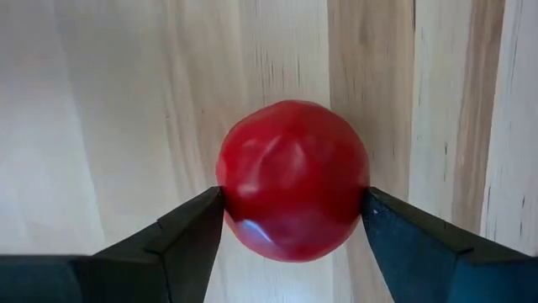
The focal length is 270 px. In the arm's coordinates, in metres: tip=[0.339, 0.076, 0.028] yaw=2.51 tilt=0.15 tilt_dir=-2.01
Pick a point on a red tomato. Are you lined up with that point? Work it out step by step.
Red tomato: at (292, 178)
Going straight down, the gripper lands at: (295, 201)
Offset right in the picture: about -0.002 m
Offset up in the picture: about 0.013 m
Picture right, in the arm's axes = (cos(yaw), sin(yaw)) = (cos(2.51), sin(2.51)) = (-0.807, 0.590)
Picture up, in the arm's axes = (-sin(yaw), cos(yaw)) = (-0.590, -0.807)
Move = offset right * picture right + offset up * picture up = -0.002 * (-0.807, 0.590) + 0.013 * (-0.590, -0.807) = (-0.006, -0.012) m
Goal = tip + move = (0.339, 0.076) + (-0.006, -0.012) = (0.333, 0.064) m
Length of the move = sqrt((-0.006)^2 + (-0.012)^2) = 0.013 m
Lined up (within 0.02 m)? 0.013 < 0.02, so yes
